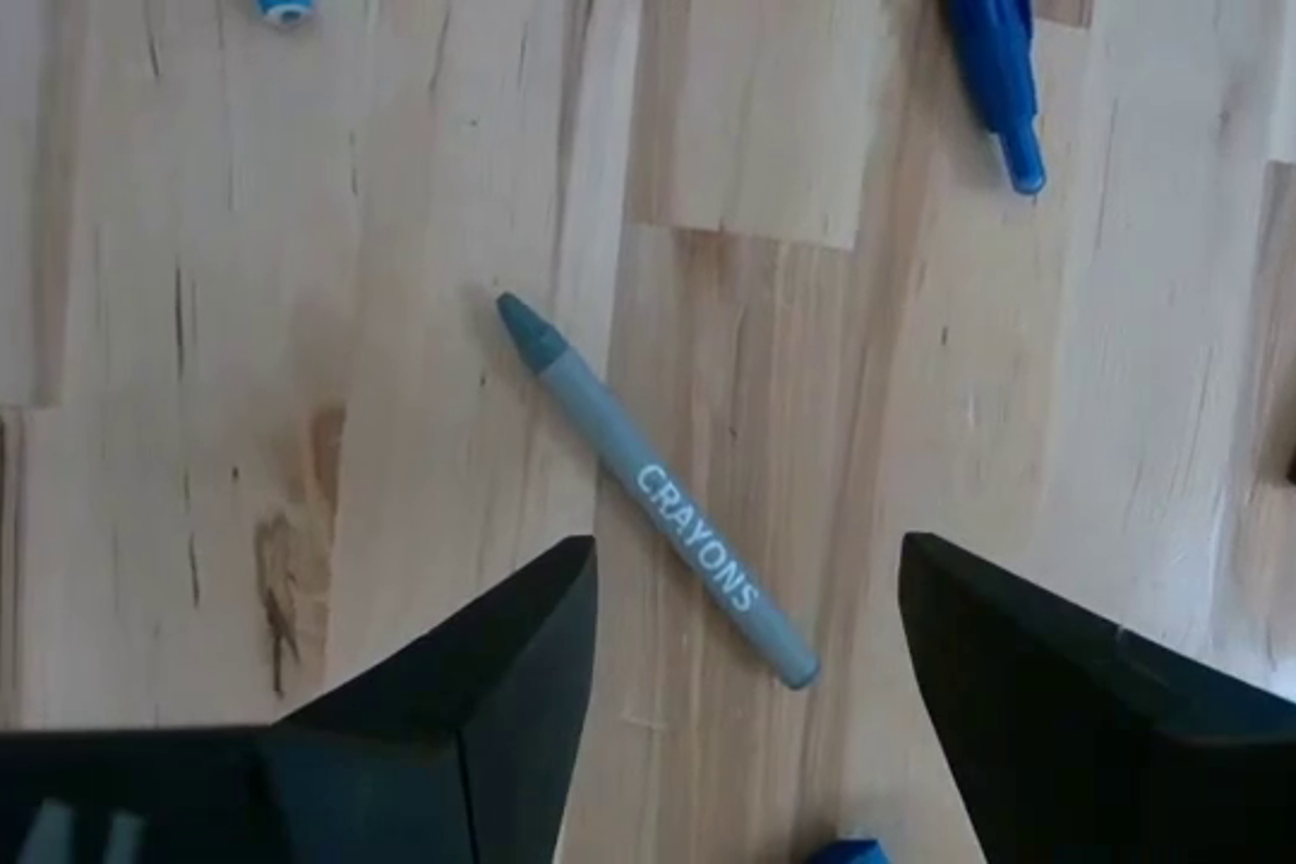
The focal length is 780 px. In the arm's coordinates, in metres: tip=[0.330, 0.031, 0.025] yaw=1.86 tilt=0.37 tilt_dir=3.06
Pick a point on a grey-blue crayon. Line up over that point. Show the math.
Grey-blue crayon: pixel (658, 490)
Where the gripper would land: (719, 532)
Gap right in the image ≈ -0.011 m
Gap up in the image ≈ 0.008 m
Image right, in the arm's axes = (cos(yaw), sin(yaw)) = (cos(1.86), sin(1.86)) = (-0.285, 0.958)
Image up, in the arm's axes = (-sin(yaw), cos(yaw)) = (-0.958, -0.285)
Move = gap right × image right + gap up × image up = -0.011 × (-0.285, 0.958) + 0.008 × (-0.958, -0.285) = (-0.005, -0.013) m
Target = tip + move = (0.330, 0.031) + (-0.005, -0.013) = (0.325, 0.018) m
Length of the move = √((-0.005)² + (-0.013)²) = 0.014 m
Lined up to begin with (within 0.02 m)? 0.014 < 0.02, so yes
